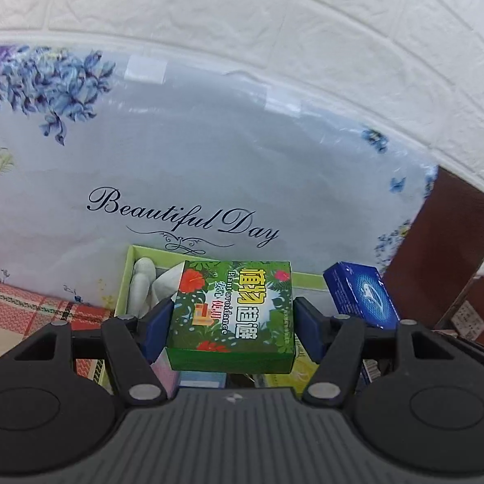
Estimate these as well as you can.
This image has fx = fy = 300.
What width must the gripper clear to close on the green box located at (x=232, y=317)? [cm] Leave out the unit.
Answer: 5.3
i need the depth for the green box located at (x=232, y=317)
[cm] Leave out the unit.
Answer: 13.0
